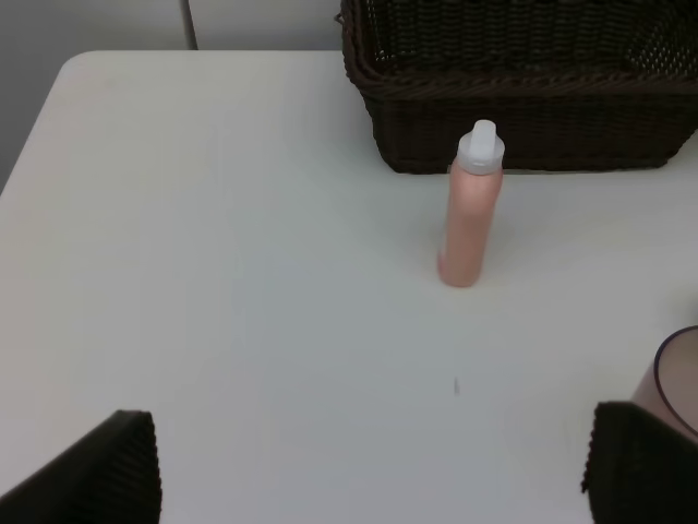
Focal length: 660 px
Which arrow key, right or left, moves a cursor on this image from the pink bottle at column 476, row 169 toward the mauve cup?
[A] right
[B] left

[A]

If a robot told to pick up whichever of the mauve cup or the pink bottle at column 476, row 169 is on the left grabbed the wrong one, which did it grab?
[A] the mauve cup
[B] the pink bottle

[A]

If the photo is trimmed a little at a time from the top, which of the pink bottle at column 476, row 169 or the mauve cup gets cut off first?
[A] the mauve cup
[B] the pink bottle

[B]

Say the dark brown basket at column 585, row 84 is blown rightward. Does it drift toward the edge or the middle of the image?
[A] the edge
[B] the middle

[A]

